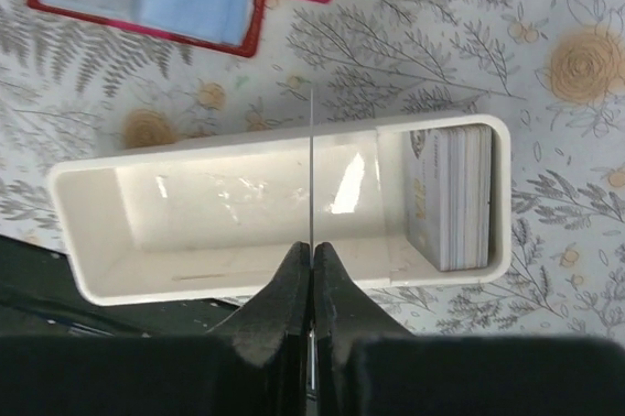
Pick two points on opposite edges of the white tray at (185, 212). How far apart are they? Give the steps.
Actual span ≈ 26.9 cm
Opposite edges: (61, 221), (510, 195)
Apparent span = √((510 − 61)² + (221 − 195)²) = 450 px
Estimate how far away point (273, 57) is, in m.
0.311
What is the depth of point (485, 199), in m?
0.268
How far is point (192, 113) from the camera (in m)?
0.330
